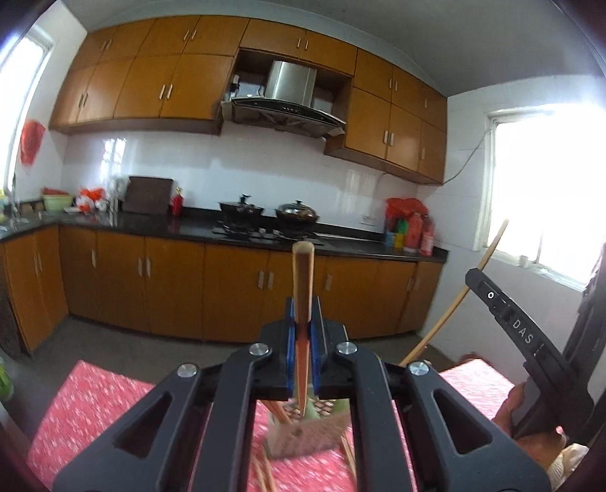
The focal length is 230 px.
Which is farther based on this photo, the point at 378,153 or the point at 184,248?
the point at 378,153

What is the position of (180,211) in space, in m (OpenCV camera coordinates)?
(-0.944, -0.277, 1.626)

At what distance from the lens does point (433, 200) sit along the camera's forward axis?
2031 millimetres

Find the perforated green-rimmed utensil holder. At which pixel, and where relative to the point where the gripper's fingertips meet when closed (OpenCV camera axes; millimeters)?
(303, 435), offset (2, 238, 125)

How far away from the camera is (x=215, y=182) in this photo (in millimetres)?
1702

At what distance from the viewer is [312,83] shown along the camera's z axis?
143.3 centimetres

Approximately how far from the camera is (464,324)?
4.956ft

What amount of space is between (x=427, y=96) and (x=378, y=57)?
614mm

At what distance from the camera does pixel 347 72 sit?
1.414 metres

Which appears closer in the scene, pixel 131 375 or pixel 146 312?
pixel 131 375

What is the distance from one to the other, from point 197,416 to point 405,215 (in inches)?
86.35

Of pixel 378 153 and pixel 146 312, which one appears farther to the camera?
pixel 378 153

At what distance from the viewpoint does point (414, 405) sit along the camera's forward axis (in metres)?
0.053

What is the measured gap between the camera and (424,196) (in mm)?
2148

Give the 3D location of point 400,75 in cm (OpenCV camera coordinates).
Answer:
(88.7, -154.9, 152.9)

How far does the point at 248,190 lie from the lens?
70.42 inches

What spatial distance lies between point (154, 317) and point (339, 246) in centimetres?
137.1

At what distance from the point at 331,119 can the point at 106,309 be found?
201.1 centimetres
